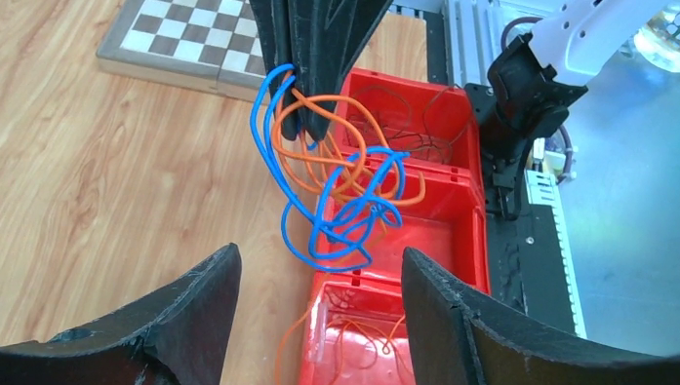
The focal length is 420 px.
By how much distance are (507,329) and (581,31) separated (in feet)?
1.283

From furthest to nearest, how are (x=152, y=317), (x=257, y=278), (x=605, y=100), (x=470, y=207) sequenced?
(x=605, y=100) → (x=470, y=207) → (x=257, y=278) → (x=152, y=317)

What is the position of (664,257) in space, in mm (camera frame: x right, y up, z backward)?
(390, -79, -514)

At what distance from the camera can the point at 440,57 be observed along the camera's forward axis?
64.4cm

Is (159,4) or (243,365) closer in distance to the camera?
(243,365)

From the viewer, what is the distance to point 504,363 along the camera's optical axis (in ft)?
0.217

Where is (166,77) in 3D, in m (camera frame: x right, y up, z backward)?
(-0.208, 0.138, -0.500)

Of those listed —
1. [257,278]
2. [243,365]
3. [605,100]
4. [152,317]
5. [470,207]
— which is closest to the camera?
[152,317]

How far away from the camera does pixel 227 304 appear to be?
0.125m

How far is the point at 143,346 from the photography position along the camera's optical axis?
0.067 metres

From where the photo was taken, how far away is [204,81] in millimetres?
501

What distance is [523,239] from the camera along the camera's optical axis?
48.6cm

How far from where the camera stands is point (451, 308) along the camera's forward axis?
94mm

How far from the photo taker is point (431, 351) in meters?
0.106

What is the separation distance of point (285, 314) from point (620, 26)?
1.283ft

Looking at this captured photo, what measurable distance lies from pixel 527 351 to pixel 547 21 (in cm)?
42.9

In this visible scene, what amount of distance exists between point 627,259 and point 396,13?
0.483 m

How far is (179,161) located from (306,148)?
0.349m

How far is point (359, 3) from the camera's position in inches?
6.47

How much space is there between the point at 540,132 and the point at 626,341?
0.240 meters

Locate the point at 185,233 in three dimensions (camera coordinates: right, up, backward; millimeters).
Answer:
(-157, -42, -421)

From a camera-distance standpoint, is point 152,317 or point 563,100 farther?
point 563,100

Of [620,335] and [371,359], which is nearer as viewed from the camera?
[371,359]
